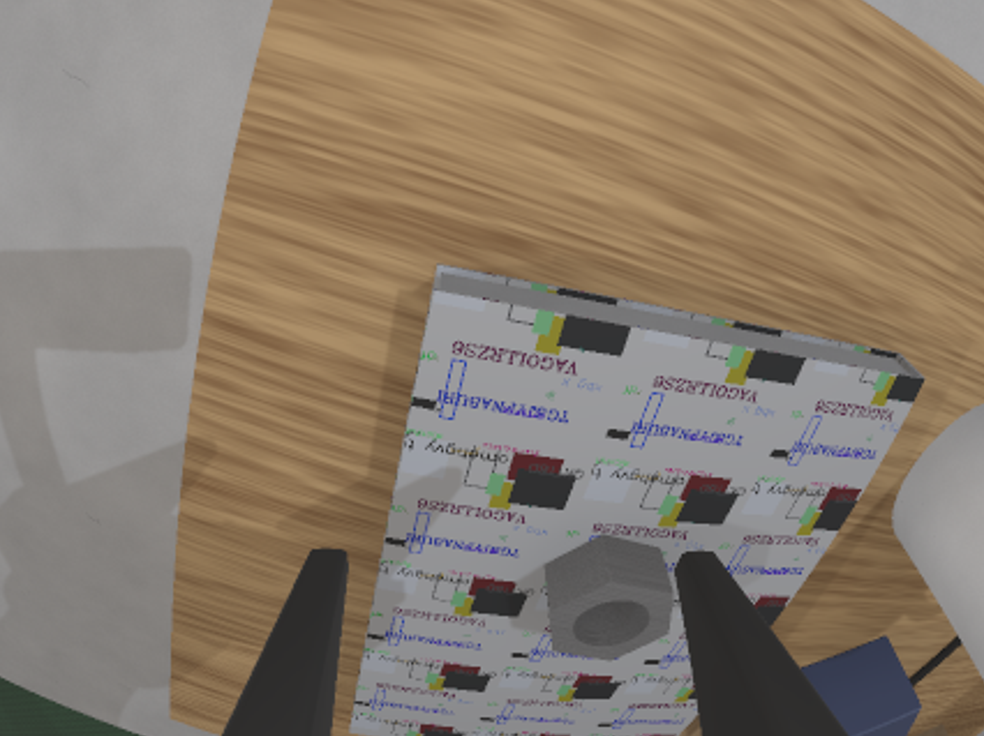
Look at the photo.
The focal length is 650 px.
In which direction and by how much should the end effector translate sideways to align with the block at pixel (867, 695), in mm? Right by 189 millimetres.
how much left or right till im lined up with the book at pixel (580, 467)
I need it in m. Right by 0.026 metres.
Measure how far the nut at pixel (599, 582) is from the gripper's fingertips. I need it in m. 0.092 metres.
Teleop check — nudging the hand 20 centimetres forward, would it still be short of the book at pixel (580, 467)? No.
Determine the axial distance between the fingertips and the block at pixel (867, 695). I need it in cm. 4.0 centimetres.
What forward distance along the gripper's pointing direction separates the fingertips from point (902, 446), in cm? 8.1 centimetres.
